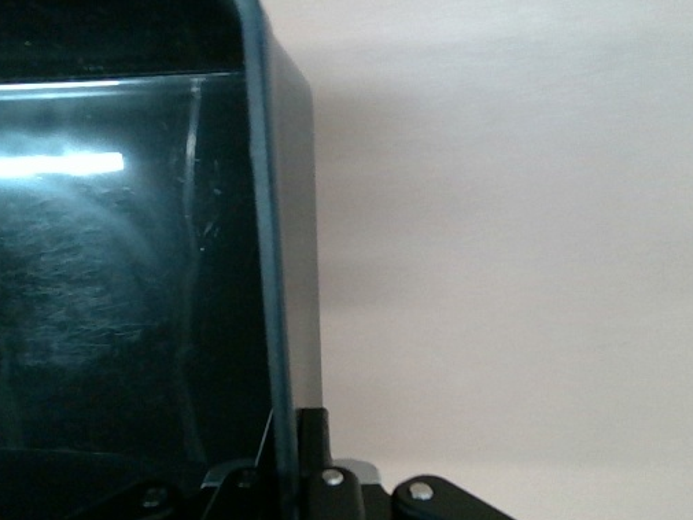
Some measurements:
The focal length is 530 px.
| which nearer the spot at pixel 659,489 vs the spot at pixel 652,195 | spot at pixel 652,195 |
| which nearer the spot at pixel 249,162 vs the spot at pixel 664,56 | spot at pixel 249,162 |
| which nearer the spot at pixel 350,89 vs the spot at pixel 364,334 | spot at pixel 350,89 |
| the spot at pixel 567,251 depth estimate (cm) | 31 |
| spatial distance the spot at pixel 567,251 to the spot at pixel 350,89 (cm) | 15 |
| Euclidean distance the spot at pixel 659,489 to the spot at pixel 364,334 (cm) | 22 |
